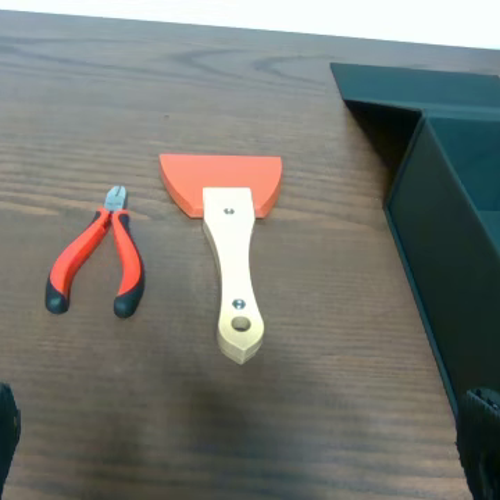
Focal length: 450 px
1. What's the along-axis gap between the gripper tips and the pliers?
(A) 2006 millimetres
(B) 210 millimetres
(C) 445 millimetres
(D) 945 millimetres
(B) 210 millimetres
2. Where does the pliers sit laterally compared with the fingertips?
(A) 85 millimetres left
(B) 85 millimetres right
(A) 85 millimetres left
